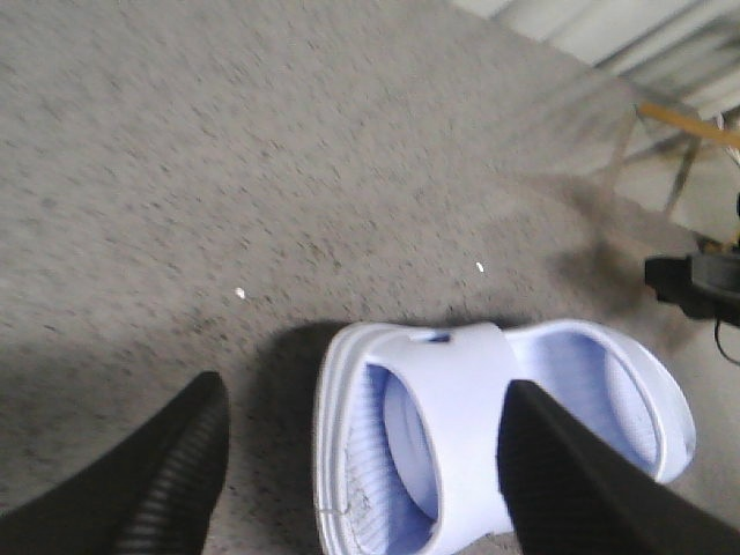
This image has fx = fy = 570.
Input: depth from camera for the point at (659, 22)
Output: That's 74.4 cm.
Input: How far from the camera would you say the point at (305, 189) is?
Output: 30.9 cm, roughly.
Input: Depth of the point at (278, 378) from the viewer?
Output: The point at (278, 378) sits about 25.6 cm away.
